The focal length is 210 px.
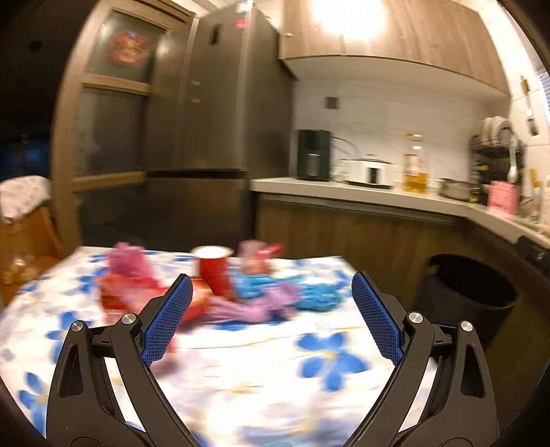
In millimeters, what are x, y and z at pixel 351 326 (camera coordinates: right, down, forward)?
(115, 159, 263)

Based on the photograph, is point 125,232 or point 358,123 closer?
point 125,232

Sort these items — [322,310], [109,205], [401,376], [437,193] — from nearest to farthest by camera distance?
[401,376]
[322,310]
[109,205]
[437,193]

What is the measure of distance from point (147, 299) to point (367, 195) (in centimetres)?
78.4

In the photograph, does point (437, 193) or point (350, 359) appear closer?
point (350, 359)

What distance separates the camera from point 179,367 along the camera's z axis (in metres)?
0.172

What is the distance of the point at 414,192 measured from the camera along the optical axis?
3.094ft

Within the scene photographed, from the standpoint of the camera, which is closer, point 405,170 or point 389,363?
point 389,363

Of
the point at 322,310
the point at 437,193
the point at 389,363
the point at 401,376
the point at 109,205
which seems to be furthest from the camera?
the point at 437,193

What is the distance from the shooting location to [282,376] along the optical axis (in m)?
0.175

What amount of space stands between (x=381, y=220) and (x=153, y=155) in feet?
3.950

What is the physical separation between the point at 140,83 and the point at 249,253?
52.16 inches

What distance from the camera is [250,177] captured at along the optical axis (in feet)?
3.028

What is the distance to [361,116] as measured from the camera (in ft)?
3.841

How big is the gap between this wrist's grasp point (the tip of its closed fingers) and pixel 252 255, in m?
0.260

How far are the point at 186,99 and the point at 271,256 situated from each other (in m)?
0.905

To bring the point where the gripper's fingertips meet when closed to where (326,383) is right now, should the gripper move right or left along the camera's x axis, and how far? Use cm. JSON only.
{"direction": "right", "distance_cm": 5.7}

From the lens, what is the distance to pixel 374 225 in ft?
2.557

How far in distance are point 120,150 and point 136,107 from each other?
0.995 ft

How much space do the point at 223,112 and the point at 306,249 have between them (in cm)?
69.6

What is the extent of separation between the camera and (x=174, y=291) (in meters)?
0.087

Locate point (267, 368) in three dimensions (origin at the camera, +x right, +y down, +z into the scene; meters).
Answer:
(-0.005, 0.163, 0.185)

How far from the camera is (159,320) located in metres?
0.068

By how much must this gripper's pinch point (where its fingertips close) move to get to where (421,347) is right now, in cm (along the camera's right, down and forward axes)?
(5.1, 0.9, -8.3)

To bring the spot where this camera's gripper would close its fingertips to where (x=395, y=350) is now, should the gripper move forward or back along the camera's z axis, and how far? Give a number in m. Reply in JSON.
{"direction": "back", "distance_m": 0.076}

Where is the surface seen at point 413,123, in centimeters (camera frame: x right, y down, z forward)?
(92.1, -62.4, 103.5)

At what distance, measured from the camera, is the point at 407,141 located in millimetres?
948
